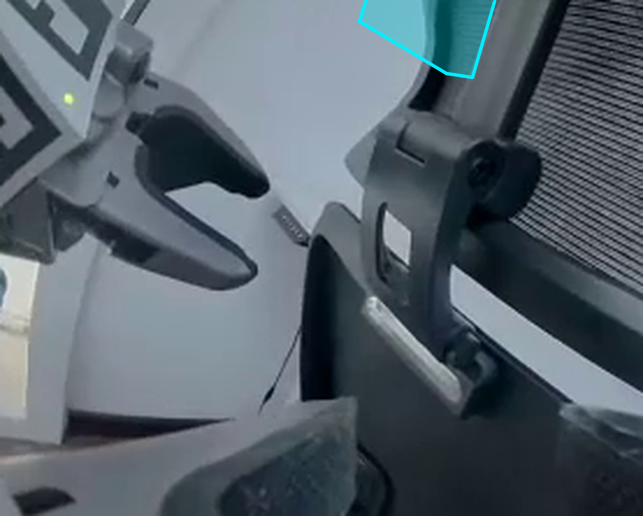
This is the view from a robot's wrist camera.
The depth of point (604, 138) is 4 inches.
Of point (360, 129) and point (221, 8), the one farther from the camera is point (360, 129).
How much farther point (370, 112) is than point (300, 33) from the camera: 6 inches.
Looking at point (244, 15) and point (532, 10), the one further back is point (244, 15).
